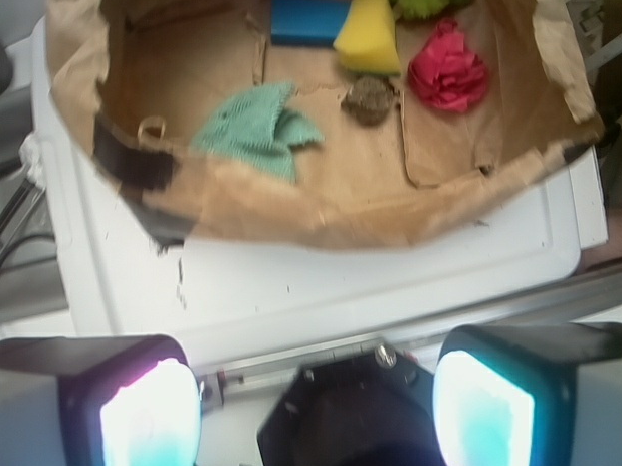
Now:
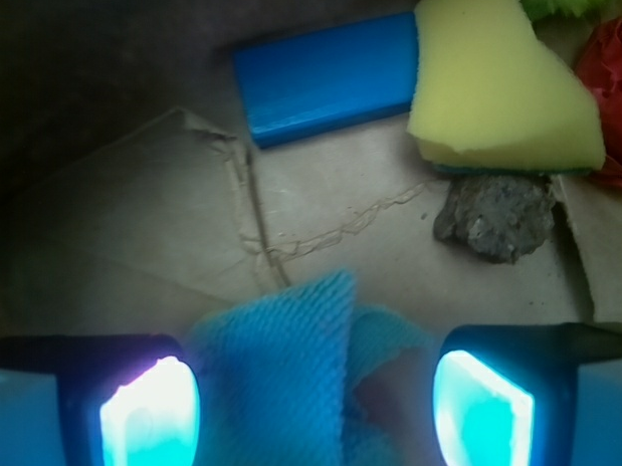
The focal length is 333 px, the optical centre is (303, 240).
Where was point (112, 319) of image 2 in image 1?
[179, 98]
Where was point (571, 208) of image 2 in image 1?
[403, 106]
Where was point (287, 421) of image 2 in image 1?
[255, 120]
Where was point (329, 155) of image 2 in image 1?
[304, 56]
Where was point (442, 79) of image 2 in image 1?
[350, 26]
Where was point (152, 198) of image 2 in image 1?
[217, 49]
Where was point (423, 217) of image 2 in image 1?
[338, 98]
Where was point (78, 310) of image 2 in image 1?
[164, 89]
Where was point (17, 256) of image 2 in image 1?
[141, 55]
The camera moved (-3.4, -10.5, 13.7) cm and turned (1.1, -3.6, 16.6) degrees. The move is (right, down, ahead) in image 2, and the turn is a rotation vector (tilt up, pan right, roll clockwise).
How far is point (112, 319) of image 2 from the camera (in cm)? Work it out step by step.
Match in image 1: (179, 98)
Lens distortion: too large to triangulate
Depth by eye ≈ 12.2 cm
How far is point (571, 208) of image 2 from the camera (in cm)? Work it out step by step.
Match in image 1: (403, 106)
Lens distortion: too large to triangulate
Depth by eye ≈ 11.2 cm
